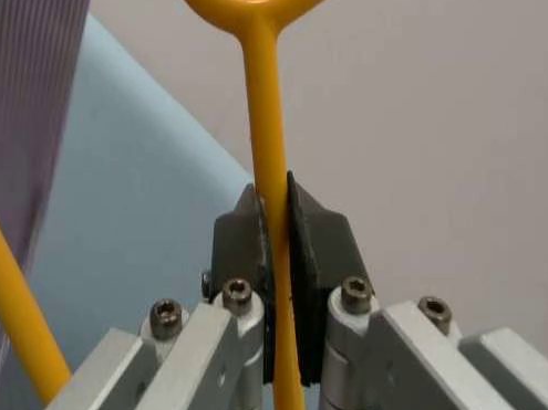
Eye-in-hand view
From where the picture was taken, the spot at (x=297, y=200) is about 0.116 metres away.
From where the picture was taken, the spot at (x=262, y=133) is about 0.117 metres away.
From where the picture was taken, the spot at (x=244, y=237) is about 0.102 metres away.
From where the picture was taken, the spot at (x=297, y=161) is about 0.633 metres away.
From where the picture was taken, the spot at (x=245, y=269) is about 0.094 metres away.
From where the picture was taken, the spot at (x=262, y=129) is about 0.117 metres away.
